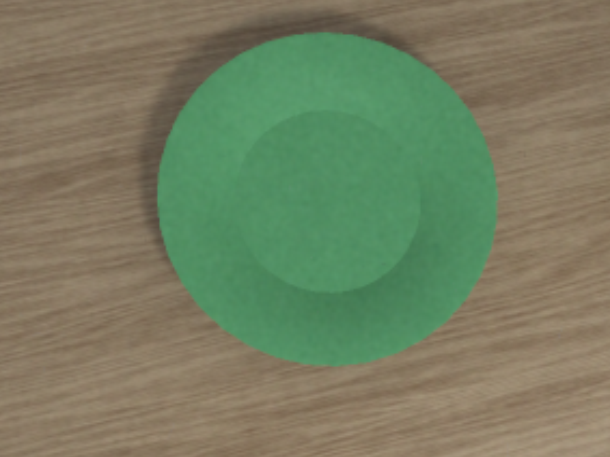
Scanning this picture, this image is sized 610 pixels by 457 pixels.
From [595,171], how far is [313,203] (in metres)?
0.14

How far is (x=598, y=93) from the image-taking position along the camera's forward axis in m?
0.43

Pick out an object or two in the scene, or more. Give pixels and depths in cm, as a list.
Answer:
- plate (326, 199): 41.0 cm

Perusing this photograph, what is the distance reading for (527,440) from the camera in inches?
15.64

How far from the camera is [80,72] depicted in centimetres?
41.9

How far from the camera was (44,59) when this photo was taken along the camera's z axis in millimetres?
419

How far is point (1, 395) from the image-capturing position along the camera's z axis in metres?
0.39

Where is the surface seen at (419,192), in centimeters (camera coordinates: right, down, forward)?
(5.5, -1.7, 41.3)

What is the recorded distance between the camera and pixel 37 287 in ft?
1.30

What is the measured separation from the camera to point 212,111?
1.329 feet

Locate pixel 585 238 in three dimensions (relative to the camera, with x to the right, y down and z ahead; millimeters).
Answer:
(137, 5, 419)

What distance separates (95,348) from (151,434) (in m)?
0.05

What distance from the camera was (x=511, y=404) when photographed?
400 mm
